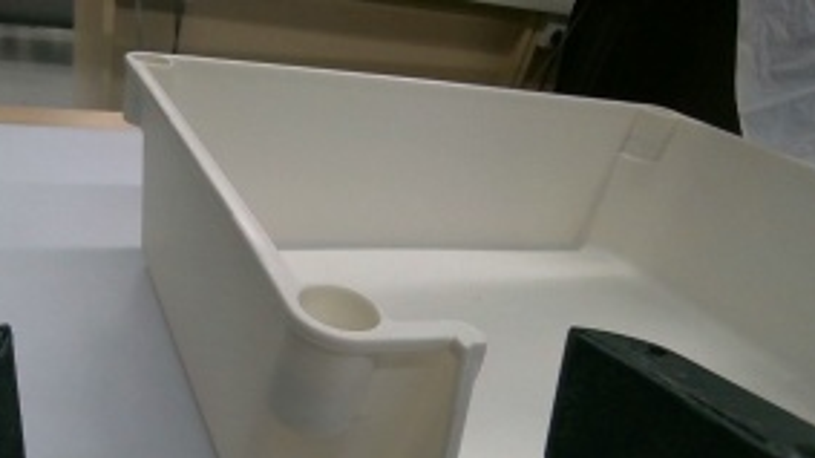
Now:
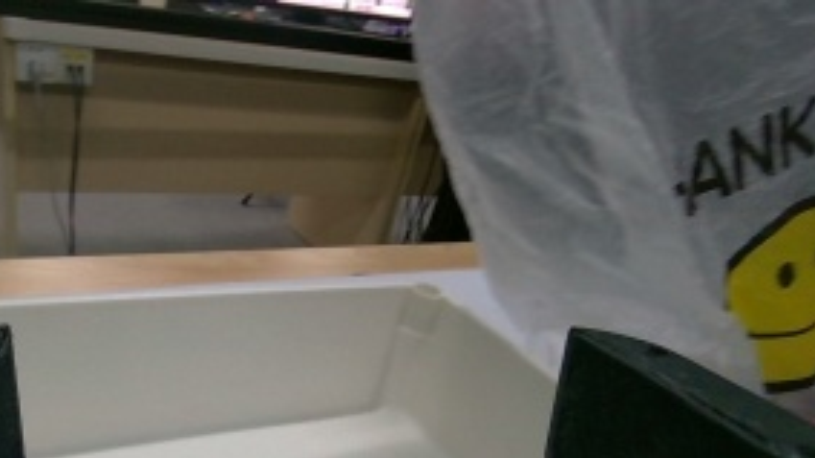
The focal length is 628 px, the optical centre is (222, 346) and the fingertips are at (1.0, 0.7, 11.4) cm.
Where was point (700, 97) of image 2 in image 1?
out of view
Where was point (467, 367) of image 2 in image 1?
[709, 187]
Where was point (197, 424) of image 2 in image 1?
[402, 236]
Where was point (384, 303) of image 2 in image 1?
[609, 122]
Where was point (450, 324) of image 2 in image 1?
[687, 144]
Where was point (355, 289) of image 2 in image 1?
[576, 102]
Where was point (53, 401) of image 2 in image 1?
[270, 176]
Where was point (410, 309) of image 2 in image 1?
[636, 131]
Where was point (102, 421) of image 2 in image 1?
[317, 214]
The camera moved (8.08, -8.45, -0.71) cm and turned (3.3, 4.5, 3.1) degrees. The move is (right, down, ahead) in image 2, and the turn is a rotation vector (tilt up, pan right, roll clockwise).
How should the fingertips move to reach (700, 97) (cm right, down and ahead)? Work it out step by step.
In image 1: out of view, so can't triangulate
Estimated depth ≈ 24.2 cm
Right of the camera ≈ 18.7 cm
Down from the camera ≈ -9.7 cm
Offset = (right, down, depth) - fingertips = (18.7, -9.7, 24.2) - (1.0, 0.7, 11.4) = (17.7, -10.4, 12.8) cm
Is that point where the fingertips would close? no
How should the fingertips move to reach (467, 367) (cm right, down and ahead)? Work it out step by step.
In image 1: (709, 187)
Lens distortion: small
Without the rotation = (709, 187) rotated by (-3.3, -4.5, -3.1) degrees = (621, 209)
Disparity in y = 209 - 367 = -158 px
Pixels from centre = 209 - 346 = -137 px
Depth = (focal length × move down - pixels from centre × move ahead) / disparity = (628 × (-8.45) - (-137) × (-0.71)) / (-158) = (-5306.6 - 97.27) / (-158) = -5403.87 / (-158) = 34.2 cm
Right of the camera ≈ 13.5 cm
Down from the camera ≈ 1.2 cm
Offset = (right, down, depth) - fingertips = (13.5, 1.2, 34.2) - (1.0, 0.7, 11.4) = (12.5, 0.5, 22.8) cm
Is that point where the fingertips would close? no
